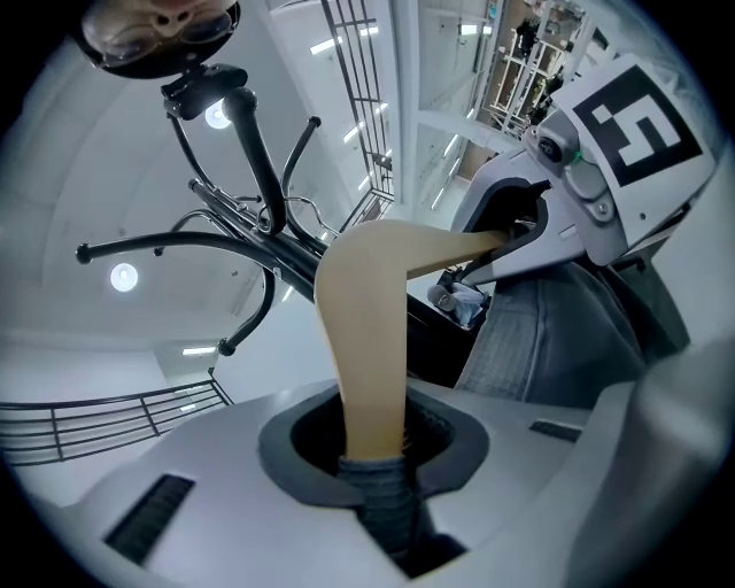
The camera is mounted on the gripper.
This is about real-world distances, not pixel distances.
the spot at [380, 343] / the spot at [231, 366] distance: 12.5 ft.
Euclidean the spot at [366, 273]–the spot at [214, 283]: 18.2 ft.
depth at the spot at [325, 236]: 22.1 ft.
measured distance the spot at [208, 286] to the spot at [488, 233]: 18.4 ft.
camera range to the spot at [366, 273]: 0.3 ft.
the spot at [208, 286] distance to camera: 12.1 ft.
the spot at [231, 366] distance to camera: 8.6 ft.
